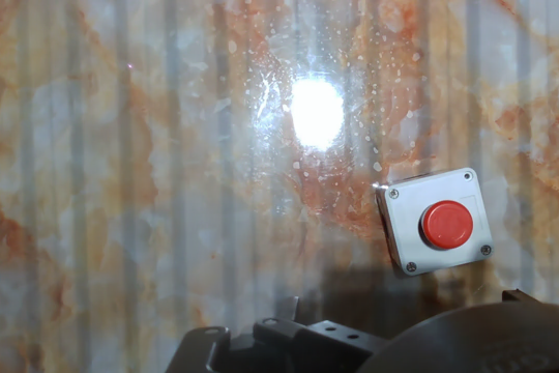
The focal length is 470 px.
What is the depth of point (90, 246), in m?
0.43
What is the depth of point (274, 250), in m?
0.43
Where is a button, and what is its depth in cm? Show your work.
Pixel: (446, 218)
Opposite edges: (422, 224), (472, 224)
Size in the image = 472 - 422 = 50 px
Physical size ≈ 3.5 cm
Distance = focal length × physical size / size in the image = 470 × 3.5 / 50 = 32.9 cm
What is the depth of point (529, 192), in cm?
42.9
